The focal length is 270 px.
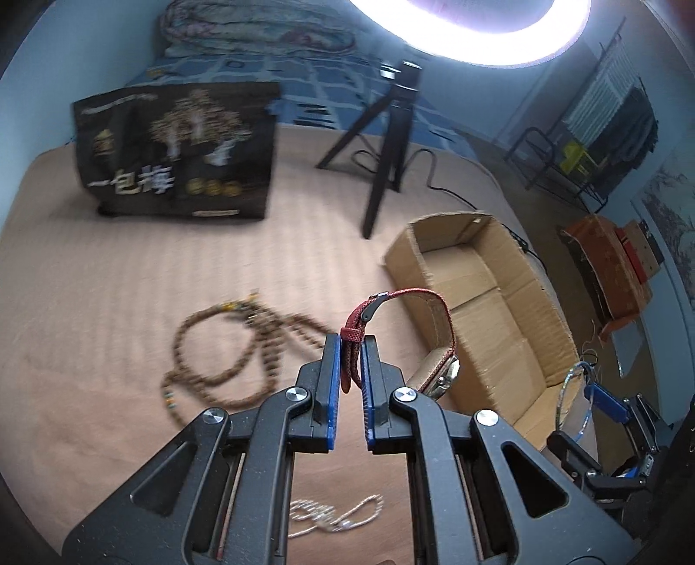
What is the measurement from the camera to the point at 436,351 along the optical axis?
123 mm

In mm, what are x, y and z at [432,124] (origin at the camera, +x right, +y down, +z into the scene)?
(229, -412, 627)

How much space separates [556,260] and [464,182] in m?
1.10

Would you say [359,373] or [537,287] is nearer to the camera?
[359,373]

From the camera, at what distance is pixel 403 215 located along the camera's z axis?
1.155ft

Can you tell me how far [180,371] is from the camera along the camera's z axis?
0.562ft

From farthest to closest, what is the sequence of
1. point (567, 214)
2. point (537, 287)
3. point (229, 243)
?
point (567, 214) > point (537, 287) > point (229, 243)

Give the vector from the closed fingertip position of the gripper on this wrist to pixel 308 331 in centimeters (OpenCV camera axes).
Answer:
(-3.5, 1.5, 9.7)

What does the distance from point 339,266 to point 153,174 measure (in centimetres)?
21.6

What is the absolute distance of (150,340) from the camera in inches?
6.92

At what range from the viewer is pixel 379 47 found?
3.385 feet

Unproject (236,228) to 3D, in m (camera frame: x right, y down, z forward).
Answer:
(-0.117, -0.047, 0.260)

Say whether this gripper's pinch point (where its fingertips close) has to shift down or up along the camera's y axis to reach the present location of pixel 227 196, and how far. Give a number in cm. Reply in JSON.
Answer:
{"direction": "up", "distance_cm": 11.0}

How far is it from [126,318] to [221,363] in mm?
103

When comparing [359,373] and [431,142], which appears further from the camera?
[431,142]

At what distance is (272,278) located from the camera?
0.800ft

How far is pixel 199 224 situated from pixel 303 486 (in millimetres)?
264

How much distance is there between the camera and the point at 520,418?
0.23 metres

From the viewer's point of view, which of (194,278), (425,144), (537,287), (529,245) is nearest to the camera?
(194,278)

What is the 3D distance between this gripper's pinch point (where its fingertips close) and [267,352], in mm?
103

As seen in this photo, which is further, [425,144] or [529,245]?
[425,144]

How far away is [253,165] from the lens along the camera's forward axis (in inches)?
8.61

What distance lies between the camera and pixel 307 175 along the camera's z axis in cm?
33.6

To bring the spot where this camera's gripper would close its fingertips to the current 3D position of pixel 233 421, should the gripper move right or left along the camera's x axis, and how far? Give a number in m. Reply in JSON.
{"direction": "left", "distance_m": 0.036}

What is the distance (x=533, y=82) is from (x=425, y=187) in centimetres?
186.0

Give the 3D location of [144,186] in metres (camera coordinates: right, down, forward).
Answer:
(-0.206, -0.089, 0.201)
